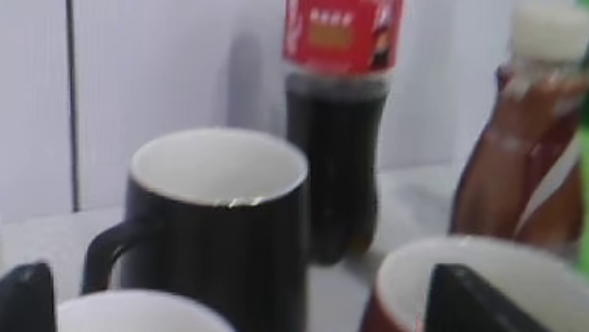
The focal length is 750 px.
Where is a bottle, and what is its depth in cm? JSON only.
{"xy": [344, 2], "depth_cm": 38.4}
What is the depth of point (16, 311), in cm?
9.6
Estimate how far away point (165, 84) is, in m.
0.482
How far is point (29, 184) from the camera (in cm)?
46.9
